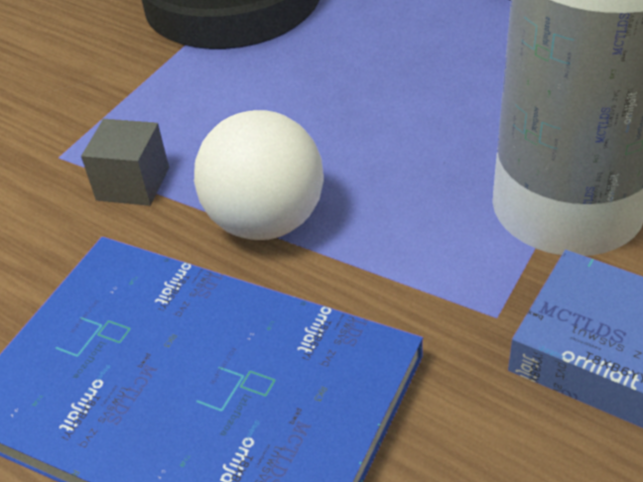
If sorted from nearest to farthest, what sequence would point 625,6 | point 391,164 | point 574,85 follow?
point 625,6
point 574,85
point 391,164

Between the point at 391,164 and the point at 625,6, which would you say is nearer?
the point at 625,6

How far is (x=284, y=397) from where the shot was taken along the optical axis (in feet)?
1.400

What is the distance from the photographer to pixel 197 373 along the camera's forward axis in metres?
0.440

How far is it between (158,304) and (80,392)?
2.50 inches

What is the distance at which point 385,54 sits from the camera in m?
0.654

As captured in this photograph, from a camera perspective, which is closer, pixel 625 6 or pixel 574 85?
pixel 625 6

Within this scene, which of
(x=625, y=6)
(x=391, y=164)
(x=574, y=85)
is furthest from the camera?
(x=391, y=164)

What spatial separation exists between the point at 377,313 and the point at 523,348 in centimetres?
8.5

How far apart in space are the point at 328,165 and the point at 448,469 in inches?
8.97

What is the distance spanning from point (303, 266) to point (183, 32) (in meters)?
0.251

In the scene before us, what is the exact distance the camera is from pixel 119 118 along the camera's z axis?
622mm

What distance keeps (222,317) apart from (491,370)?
0.141 m

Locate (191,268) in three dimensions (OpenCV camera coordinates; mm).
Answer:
(-73, 15, 491)

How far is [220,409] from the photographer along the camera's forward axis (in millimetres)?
424

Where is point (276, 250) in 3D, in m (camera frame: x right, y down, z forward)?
(-0.027, 0.006, 0.520)

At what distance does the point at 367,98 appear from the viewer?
61.7 centimetres

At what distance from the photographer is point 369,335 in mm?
449

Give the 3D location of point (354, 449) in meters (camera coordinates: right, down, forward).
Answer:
(0.015, 0.095, 0.404)

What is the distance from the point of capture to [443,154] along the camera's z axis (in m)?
0.570

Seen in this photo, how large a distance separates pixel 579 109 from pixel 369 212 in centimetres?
15.0

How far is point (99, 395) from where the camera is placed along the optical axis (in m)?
0.435
